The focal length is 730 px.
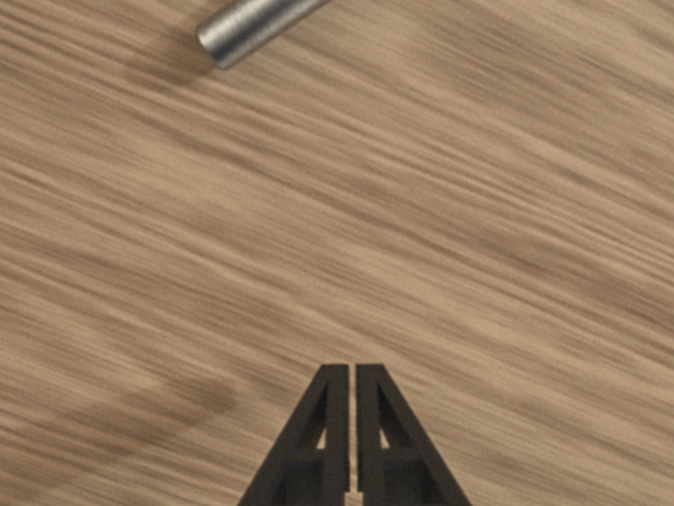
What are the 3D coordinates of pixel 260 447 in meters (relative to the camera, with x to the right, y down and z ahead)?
(-0.014, 0.036, 0.136)

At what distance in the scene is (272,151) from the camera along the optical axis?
4.60 inches

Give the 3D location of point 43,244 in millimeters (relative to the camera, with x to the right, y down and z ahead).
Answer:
(-49, -1, 123)

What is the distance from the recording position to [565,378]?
0.130 meters

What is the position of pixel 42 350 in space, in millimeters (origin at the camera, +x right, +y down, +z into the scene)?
(-52, 17, 129)

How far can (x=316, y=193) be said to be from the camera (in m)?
0.119

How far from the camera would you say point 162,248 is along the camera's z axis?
123 millimetres

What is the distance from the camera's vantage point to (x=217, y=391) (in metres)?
0.132

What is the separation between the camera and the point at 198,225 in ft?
0.398

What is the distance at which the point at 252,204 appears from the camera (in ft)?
0.393

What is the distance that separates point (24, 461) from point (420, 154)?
0.304ft

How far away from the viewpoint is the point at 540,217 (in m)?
0.120

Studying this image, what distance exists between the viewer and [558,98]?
114 millimetres
